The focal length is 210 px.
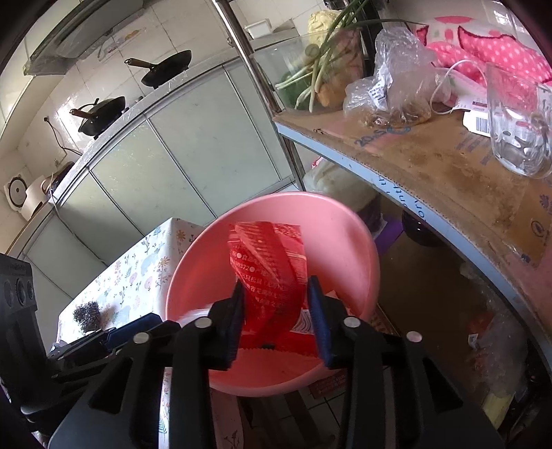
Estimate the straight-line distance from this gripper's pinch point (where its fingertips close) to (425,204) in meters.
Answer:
0.14

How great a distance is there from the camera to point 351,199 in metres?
0.49

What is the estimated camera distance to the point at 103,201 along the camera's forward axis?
80.0 cm

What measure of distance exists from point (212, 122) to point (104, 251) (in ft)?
3.11

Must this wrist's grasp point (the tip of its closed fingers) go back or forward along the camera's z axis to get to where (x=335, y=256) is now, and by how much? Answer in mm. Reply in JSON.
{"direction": "forward", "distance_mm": 132}

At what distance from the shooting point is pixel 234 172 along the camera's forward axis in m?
0.99

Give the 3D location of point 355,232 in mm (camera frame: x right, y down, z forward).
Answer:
(74, 4, 191)

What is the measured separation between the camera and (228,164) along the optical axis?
3.145 feet

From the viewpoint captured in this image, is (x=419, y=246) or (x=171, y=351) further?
(x=419, y=246)

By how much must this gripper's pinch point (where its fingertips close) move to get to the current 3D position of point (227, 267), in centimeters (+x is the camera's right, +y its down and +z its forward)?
(-6.8, 1.8, 15.4)

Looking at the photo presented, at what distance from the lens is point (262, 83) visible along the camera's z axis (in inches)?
16.02

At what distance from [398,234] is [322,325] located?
58.5cm

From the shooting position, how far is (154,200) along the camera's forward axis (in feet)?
3.01

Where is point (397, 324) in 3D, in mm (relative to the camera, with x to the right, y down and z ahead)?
(280, 224, 400)

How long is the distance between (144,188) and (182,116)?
38.4cm

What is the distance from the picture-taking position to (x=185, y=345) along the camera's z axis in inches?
2.41

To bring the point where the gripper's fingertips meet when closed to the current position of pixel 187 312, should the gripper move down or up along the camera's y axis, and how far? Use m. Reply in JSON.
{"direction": "down", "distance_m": 0.059}

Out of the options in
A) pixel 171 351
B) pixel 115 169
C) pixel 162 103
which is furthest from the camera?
pixel 115 169

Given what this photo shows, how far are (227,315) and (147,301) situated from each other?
0.23 metres

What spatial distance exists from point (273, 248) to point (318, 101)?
0.32 m

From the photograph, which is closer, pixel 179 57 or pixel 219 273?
pixel 219 273

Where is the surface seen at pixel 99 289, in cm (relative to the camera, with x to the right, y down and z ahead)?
(-37.5, 12.8, 31.7)

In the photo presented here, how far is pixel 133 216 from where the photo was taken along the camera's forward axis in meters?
0.91

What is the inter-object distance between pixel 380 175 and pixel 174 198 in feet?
3.19

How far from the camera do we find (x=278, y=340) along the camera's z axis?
10.9 centimetres

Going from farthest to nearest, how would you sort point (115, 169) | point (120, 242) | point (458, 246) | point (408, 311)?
point (120, 242), point (115, 169), point (408, 311), point (458, 246)
